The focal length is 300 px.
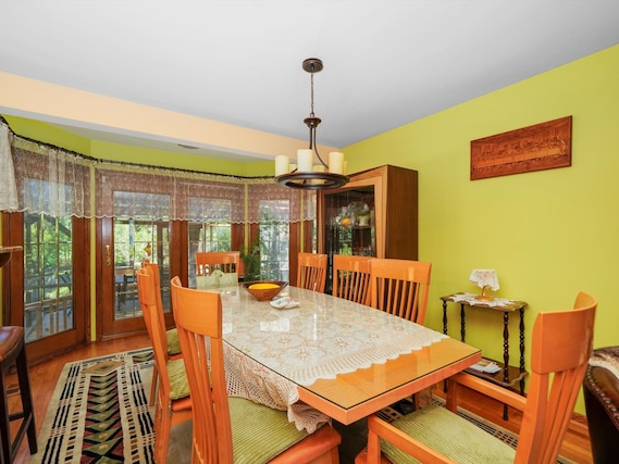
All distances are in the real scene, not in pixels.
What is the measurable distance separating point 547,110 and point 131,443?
3378 millimetres

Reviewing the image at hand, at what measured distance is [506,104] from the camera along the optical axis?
226 cm

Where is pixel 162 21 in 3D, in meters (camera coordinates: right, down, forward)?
(-0.75, -1.07, 1.56)

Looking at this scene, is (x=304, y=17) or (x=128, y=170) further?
(x=128, y=170)

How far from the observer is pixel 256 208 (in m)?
4.47

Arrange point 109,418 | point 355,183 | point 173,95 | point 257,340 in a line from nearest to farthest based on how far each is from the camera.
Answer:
point 257,340 → point 109,418 → point 173,95 → point 355,183

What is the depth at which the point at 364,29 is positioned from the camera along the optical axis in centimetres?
162

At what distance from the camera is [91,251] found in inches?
138

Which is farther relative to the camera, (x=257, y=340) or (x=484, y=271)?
(x=484, y=271)

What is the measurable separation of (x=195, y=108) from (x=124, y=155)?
1.68 m

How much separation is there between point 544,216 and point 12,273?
14.3 ft

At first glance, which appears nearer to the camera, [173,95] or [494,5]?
[494,5]

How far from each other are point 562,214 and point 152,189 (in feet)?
13.4

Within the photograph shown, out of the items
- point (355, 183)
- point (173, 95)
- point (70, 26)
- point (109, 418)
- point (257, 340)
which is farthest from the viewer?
point (355, 183)

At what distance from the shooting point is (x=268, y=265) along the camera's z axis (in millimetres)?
4498

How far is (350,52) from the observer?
5.97 ft

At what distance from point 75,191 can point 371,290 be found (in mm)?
3222

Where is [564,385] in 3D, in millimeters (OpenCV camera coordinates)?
(613, 369, 719)

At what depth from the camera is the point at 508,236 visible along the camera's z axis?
89.0 inches

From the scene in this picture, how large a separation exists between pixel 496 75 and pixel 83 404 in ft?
12.2

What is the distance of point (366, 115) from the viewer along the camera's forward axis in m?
2.80

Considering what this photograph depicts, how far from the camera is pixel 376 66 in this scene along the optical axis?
1.98 metres

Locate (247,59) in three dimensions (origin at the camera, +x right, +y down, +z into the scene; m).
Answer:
(-0.39, -1.08, 1.90)
